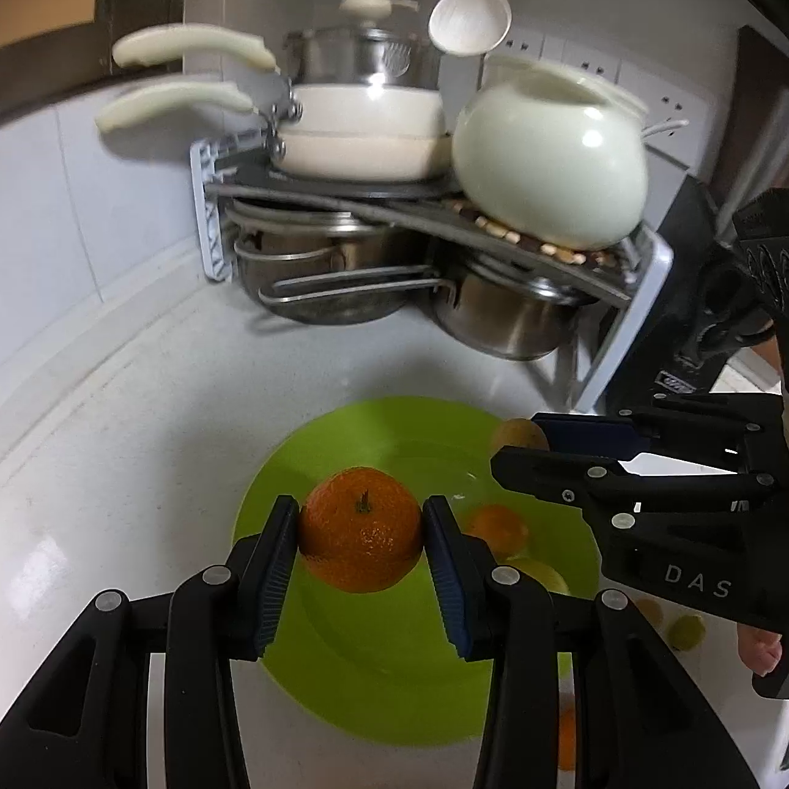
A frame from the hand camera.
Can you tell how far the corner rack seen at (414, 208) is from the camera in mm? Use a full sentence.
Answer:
The camera is separated from the corner rack seen at (414, 208) by 248 millimetres.
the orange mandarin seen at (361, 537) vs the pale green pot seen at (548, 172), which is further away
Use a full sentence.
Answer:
Seen from the camera, of the orange mandarin seen at (361, 537) and the pale green pot seen at (548, 172) the further one is the pale green pot.
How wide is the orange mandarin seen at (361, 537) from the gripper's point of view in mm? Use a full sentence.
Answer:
The orange mandarin seen at (361, 537) is approximately 37 millimetres in width.
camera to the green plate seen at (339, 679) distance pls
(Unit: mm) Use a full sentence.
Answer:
The estimated depth of the green plate seen at (339, 679) from the camera is 149 millimetres.
